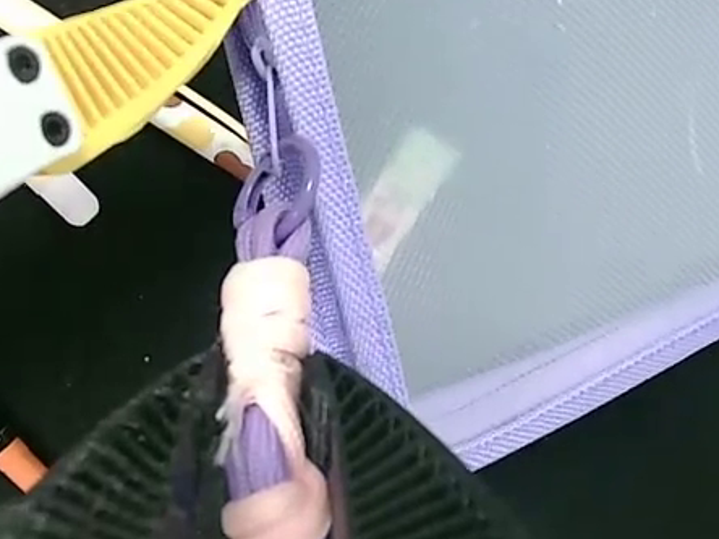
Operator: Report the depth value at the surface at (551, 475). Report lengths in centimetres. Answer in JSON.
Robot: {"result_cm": 25.5}
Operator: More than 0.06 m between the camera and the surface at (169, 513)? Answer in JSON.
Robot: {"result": true}
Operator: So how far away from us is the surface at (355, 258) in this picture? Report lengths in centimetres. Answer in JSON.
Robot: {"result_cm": 18.9}
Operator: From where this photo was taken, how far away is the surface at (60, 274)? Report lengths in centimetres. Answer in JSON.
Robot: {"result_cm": 22.1}
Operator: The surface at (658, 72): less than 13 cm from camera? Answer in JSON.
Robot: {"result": false}
